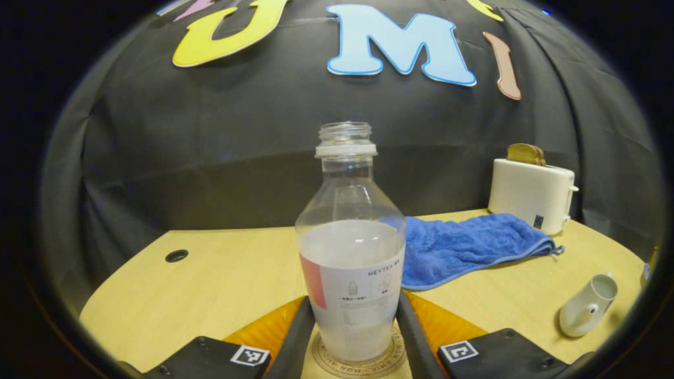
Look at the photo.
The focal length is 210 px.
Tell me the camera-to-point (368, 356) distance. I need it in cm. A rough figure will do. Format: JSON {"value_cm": 11}
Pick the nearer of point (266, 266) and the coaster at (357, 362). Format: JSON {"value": "coaster at (357, 362)"}
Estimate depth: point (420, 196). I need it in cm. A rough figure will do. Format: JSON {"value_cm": 48}
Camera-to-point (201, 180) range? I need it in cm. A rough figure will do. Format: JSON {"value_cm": 40}
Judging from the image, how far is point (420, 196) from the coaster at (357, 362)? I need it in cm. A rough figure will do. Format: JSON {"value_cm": 44}
